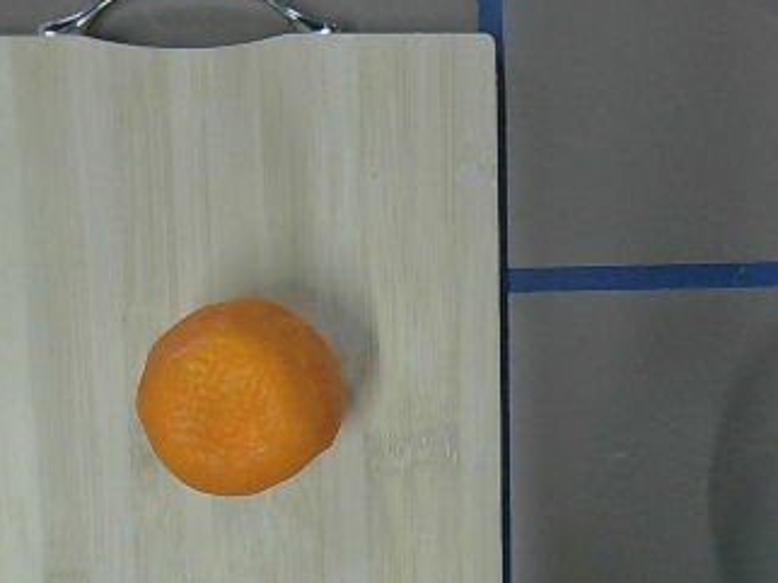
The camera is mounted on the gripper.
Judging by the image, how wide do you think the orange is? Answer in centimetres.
approx. 7.3 centimeters
